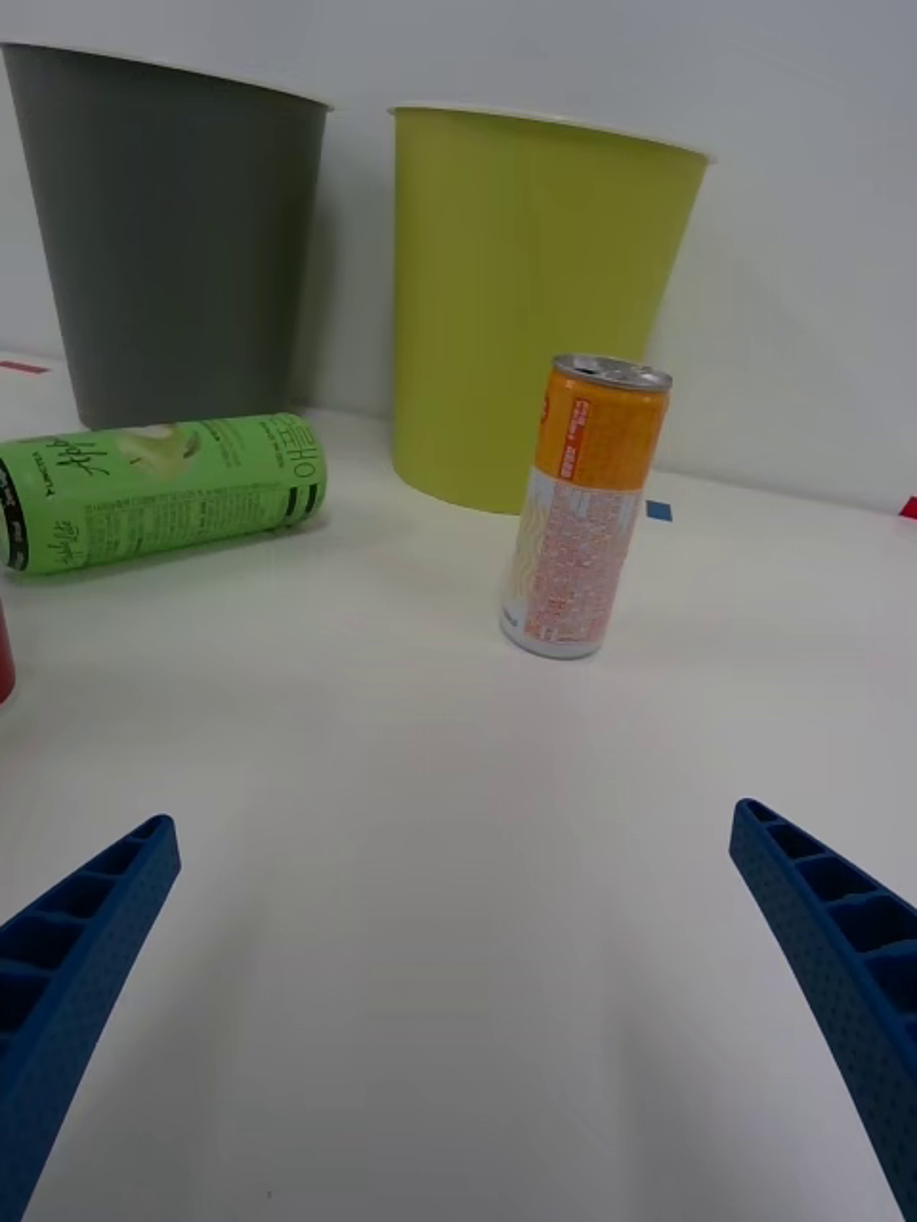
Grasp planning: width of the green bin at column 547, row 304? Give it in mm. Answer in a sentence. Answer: From the image, the width of the green bin at column 547, row 304 is estimated at 171mm.
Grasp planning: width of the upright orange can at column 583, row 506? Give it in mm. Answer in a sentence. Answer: From the image, the width of the upright orange can at column 583, row 506 is estimated at 49mm.
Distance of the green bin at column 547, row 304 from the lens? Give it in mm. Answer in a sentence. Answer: From the lens, the green bin at column 547, row 304 is about 436mm away.
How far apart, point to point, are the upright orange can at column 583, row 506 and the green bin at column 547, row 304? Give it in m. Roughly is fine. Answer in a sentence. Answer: The vector from the upright orange can at column 583, row 506 to the green bin at column 547, row 304 has a length of 0.18m.
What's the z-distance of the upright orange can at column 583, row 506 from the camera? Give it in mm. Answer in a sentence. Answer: Looking through the camera, the upright orange can at column 583, row 506 is about 321mm away.
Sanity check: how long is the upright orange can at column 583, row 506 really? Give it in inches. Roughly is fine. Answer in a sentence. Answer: In real life, the upright orange can at column 583, row 506 is about 5in long.
